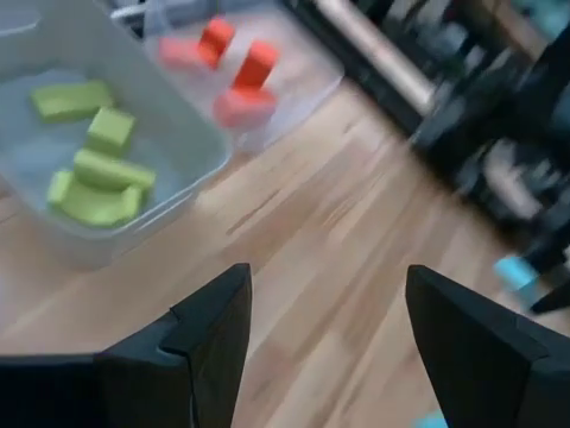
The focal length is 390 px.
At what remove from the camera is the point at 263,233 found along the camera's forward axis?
38.7 cm

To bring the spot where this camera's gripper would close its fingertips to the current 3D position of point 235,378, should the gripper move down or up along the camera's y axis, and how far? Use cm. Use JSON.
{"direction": "down", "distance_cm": 1.9}

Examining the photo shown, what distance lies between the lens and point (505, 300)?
516mm

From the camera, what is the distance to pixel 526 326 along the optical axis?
0.07 m

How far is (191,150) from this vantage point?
0.34 metres

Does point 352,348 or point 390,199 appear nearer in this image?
point 352,348

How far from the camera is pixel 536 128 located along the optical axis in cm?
48.2

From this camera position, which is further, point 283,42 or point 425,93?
point 425,93

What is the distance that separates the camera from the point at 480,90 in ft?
1.70

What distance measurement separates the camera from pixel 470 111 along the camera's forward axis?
531 millimetres

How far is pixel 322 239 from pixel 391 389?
0.16 metres

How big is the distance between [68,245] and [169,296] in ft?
0.28

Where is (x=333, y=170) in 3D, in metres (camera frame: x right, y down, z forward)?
(0.061, -0.054, 0.478)

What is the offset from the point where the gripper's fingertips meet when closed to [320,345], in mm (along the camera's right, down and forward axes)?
(17, 102, 247)

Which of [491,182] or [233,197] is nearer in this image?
[233,197]

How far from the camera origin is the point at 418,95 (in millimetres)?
668

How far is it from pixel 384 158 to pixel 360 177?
0.07m

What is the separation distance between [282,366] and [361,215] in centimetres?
21.0

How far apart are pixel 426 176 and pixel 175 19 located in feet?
1.30

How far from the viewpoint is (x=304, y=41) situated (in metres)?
0.58

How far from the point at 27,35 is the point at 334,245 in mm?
333

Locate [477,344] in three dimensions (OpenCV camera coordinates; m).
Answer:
(0.036, 0.024, 0.070)

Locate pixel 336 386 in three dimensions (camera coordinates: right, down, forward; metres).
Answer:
(0.047, 0.156, 0.343)

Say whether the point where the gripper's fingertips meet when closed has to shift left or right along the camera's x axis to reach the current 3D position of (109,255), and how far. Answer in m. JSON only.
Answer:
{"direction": "left", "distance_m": 0.144}

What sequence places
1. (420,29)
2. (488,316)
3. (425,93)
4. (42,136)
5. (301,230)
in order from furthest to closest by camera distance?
(420,29) > (425,93) > (301,230) > (42,136) > (488,316)

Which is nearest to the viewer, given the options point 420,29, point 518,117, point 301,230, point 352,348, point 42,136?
point 42,136

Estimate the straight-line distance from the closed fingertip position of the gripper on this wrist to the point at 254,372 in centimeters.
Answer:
24.0
